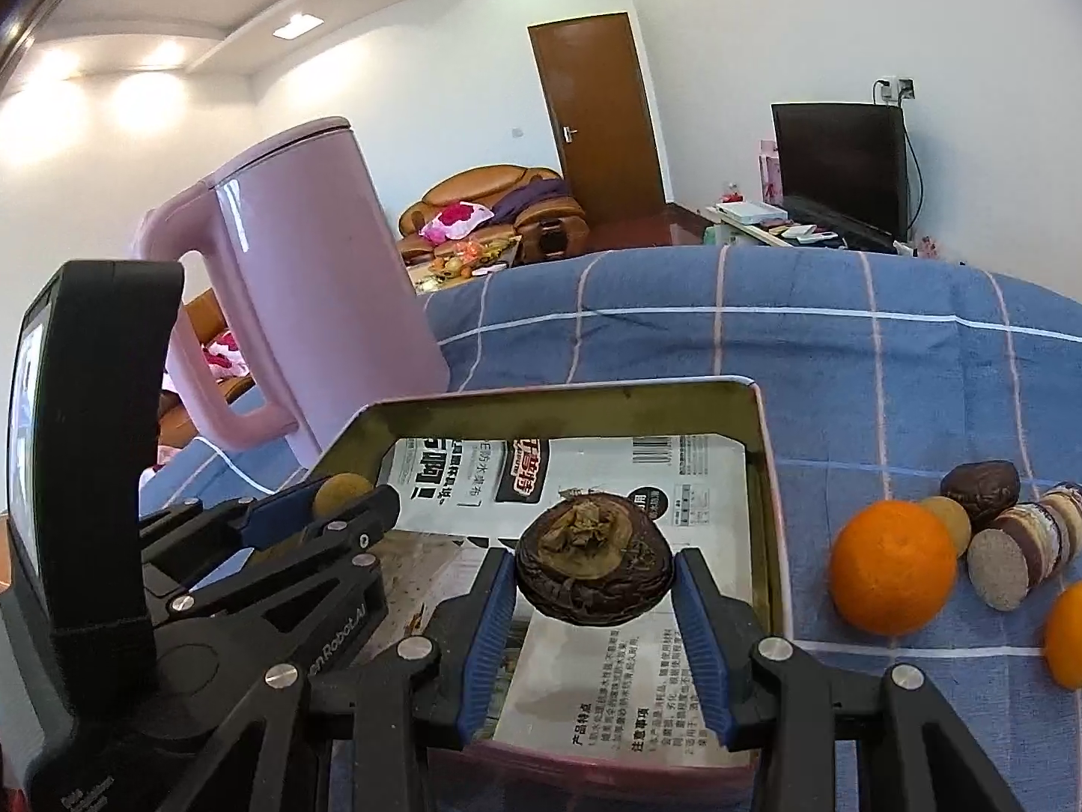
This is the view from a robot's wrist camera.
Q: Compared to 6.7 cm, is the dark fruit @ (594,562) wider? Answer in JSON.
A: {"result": false}
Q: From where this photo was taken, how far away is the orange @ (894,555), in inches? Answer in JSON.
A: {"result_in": 4.6}
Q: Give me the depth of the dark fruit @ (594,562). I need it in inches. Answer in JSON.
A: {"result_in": 4.2}
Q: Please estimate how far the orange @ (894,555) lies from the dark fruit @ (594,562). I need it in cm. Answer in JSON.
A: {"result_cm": 9.4}
